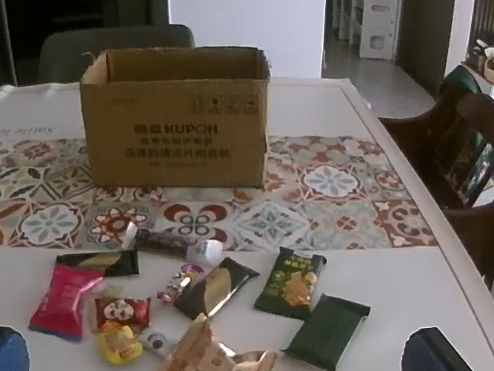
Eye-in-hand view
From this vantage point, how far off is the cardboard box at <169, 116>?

About 536 mm

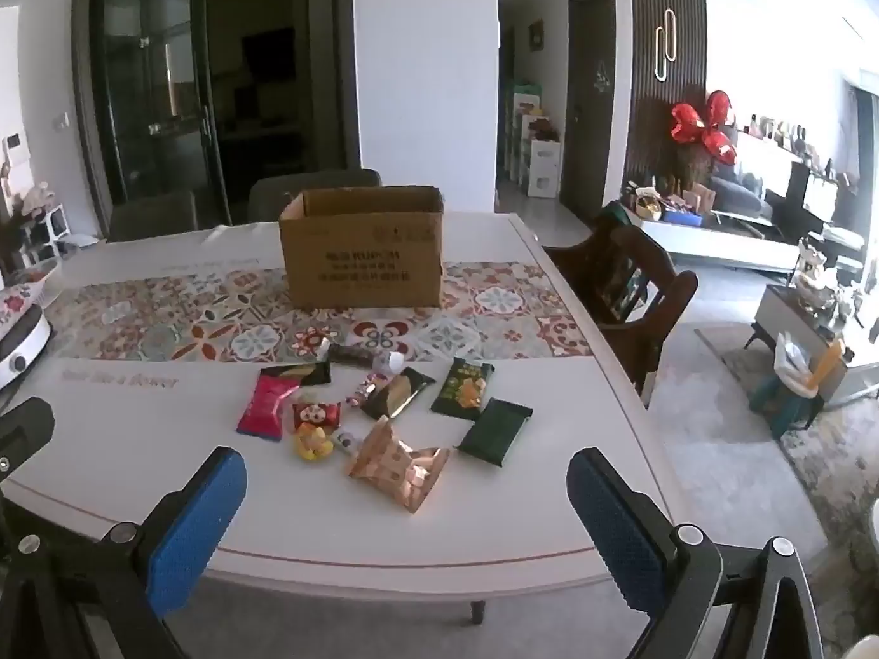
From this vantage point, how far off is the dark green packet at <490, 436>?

About 368 mm

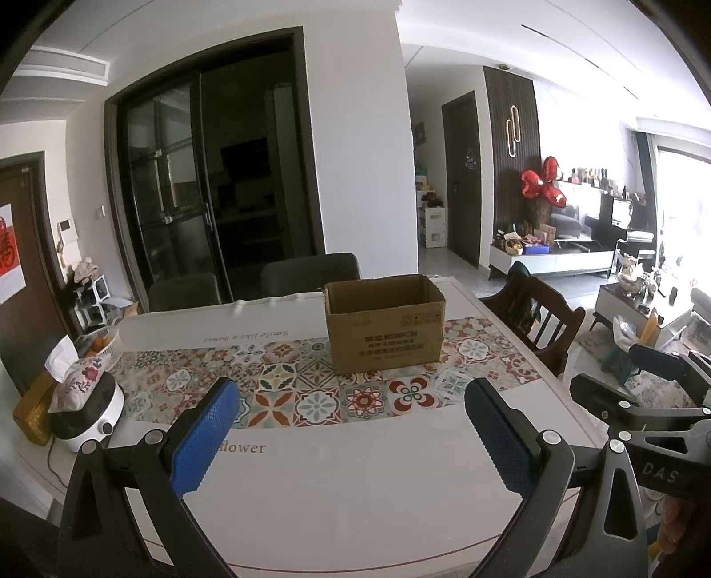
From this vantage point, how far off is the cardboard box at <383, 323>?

About 500 mm

